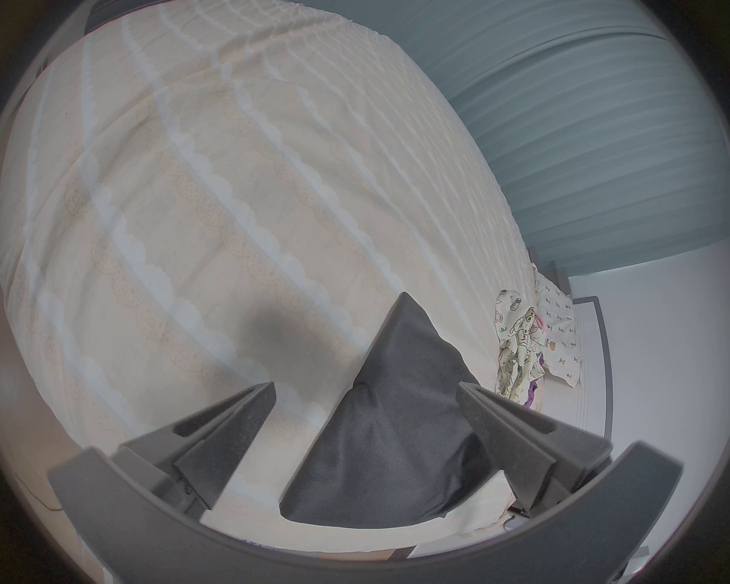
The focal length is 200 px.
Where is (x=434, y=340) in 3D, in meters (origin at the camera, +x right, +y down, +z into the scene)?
(0.080, 0.055, 0.214)

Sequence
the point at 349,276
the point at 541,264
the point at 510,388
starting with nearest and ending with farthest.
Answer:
1. the point at 349,276
2. the point at 510,388
3. the point at 541,264

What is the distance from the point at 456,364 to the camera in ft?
0.77

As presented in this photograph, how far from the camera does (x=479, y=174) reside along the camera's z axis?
23.72 inches

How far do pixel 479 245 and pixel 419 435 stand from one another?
0.41m

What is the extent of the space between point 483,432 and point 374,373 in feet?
0.35

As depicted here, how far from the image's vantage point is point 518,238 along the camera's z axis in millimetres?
903

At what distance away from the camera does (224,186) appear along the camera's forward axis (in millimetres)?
119

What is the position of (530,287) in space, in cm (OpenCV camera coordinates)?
(90.1, -2.8, 87.3)

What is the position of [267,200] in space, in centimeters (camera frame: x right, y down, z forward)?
(-7.7, -7.4, 14.0)

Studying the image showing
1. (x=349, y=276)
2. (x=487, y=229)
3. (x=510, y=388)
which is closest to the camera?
(x=349, y=276)

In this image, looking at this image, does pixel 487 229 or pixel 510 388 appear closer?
pixel 510 388

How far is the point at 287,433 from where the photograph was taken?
12.1cm

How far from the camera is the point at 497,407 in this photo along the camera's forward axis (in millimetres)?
61

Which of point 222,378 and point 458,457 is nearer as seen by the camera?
point 222,378

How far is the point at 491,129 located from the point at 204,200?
60.83 inches

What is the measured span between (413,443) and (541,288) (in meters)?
1.33

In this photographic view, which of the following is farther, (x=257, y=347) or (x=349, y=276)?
(x=349, y=276)

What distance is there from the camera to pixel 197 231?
0.11m

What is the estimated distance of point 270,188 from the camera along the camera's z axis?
14.2 cm

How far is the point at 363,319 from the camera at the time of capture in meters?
0.18

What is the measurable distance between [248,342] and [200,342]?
0.103ft

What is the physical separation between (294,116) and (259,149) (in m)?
0.07
